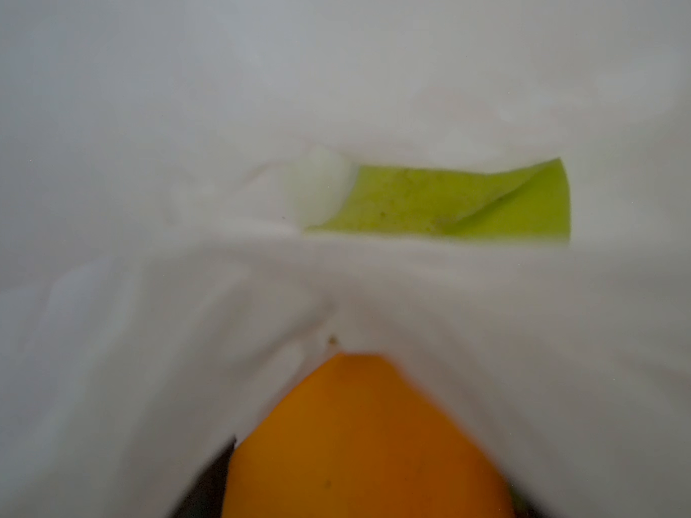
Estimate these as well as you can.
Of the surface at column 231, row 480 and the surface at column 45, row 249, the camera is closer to the surface at column 231, row 480.
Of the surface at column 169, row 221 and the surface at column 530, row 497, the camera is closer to the surface at column 530, row 497.
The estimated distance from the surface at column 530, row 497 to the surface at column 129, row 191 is 166 mm.
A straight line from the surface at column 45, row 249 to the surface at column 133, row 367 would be 55 mm long.
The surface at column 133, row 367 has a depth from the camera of 136 mm.
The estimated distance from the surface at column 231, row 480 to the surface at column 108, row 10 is 181 mm.
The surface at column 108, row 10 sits 152 mm from the camera.
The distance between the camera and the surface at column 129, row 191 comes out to 143 mm.
